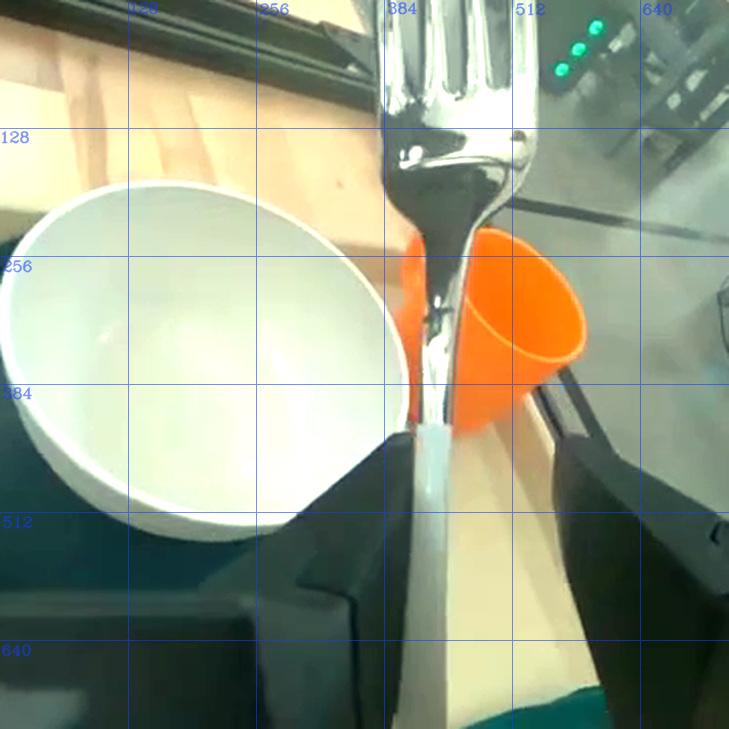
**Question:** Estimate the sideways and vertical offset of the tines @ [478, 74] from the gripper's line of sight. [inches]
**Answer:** Jog 0.1 inches left and 2.4 inches up.

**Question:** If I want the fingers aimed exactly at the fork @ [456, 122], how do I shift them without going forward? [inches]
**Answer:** Adjust 0.2 inches left and 2.1 inches up.

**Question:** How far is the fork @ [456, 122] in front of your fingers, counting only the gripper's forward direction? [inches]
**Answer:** Around 0.8 inches forward.

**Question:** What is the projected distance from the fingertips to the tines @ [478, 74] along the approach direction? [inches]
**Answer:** Estimated 0.9 inches.

